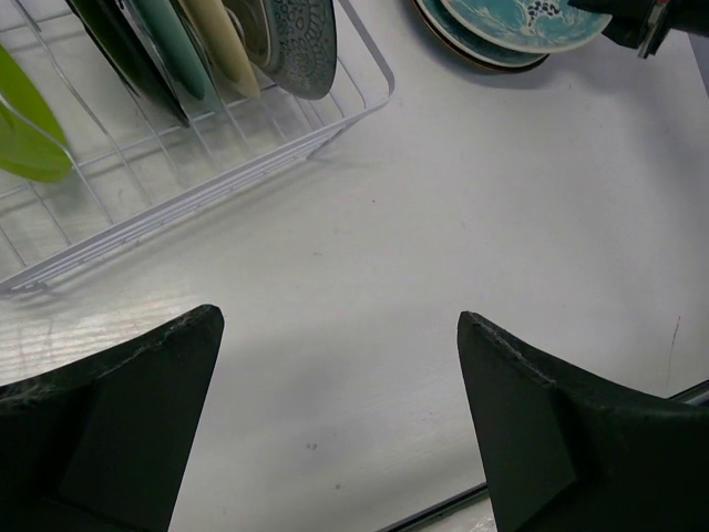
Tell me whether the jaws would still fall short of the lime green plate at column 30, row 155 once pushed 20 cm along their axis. Nope
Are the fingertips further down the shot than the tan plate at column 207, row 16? Yep.
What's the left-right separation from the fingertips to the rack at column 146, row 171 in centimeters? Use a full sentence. The sideways correction needed to align the end effector with the rack at column 146, row 171 is 16.1 cm to the left.
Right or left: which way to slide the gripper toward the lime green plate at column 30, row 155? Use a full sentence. From the hand's current position, the lime green plate at column 30, row 155 is to the left.
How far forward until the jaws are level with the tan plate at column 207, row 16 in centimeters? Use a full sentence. The forward offset of the tan plate at column 207, row 16 from the gripper's fingertips along the tool axis is 20.4 cm.
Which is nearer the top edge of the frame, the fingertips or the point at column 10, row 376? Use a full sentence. The fingertips are closer to the top edge than the point at column 10, row 376.
